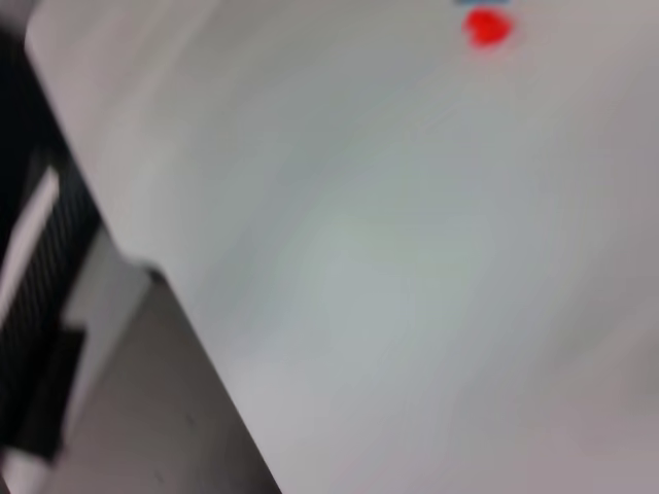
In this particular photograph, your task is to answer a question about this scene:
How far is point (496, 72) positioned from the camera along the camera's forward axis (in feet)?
1.078

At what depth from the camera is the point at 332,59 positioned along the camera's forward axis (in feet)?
1.330

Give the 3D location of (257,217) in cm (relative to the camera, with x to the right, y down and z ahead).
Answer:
(-5.0, -2.0, 40.0)

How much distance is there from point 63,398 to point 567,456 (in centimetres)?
72.9

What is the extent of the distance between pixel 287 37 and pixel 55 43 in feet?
1.126

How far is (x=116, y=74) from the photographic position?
0.561 meters

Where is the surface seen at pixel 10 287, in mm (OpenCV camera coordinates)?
(-477, 57, 923)

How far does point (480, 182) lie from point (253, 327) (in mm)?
157

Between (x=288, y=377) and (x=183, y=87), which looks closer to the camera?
(x=288, y=377)

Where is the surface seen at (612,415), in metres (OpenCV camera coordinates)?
(0.108, 0.065, 0.247)

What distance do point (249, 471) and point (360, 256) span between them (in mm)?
840

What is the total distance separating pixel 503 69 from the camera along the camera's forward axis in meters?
0.327

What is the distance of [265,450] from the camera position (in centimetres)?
34.1

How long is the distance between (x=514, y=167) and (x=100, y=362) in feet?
2.160

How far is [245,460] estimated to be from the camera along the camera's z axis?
1.056 meters

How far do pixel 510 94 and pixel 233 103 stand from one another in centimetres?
21.1

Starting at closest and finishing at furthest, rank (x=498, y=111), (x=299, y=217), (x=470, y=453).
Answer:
(x=470, y=453), (x=498, y=111), (x=299, y=217)

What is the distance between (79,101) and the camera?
0.584 meters

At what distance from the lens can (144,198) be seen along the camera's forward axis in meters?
0.478

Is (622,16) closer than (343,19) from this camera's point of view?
Yes

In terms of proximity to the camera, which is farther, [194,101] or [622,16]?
[194,101]

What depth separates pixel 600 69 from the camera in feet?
0.970

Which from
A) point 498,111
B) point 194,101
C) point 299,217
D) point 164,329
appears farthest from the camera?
point 164,329
